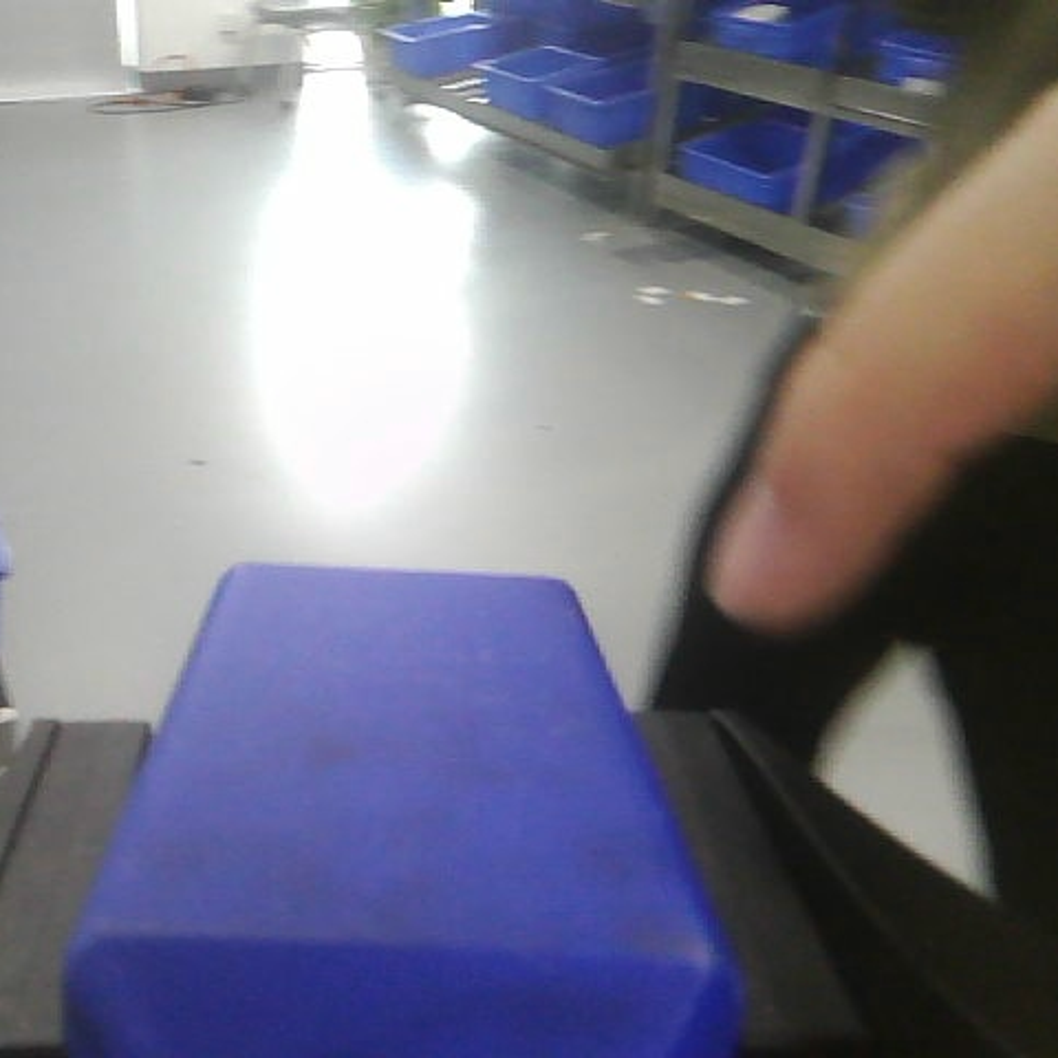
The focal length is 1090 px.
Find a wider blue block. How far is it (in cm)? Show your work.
Location: (397, 838)
Edges: (124, 812), (668, 812)
Size in pixels = 668 - 124 = 544 px
Actual size ≈ 4.1 cm
Depth = focal length * actual size / size in pixels = 1090 * 4.1 / 544 = 8.2 cm
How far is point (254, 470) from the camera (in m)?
2.113
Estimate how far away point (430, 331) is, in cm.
265.7
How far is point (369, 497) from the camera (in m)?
2.010
